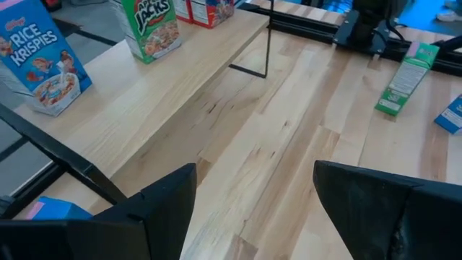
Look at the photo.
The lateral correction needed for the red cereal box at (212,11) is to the left.
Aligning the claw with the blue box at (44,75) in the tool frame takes 23.2 centimeters to the left and 2.7 centimeters up.
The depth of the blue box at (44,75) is 27.0 centimeters.
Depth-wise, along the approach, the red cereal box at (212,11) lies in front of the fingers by 34.0 centimeters.
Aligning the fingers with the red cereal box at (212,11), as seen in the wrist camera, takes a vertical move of 11.5 centimeters up.
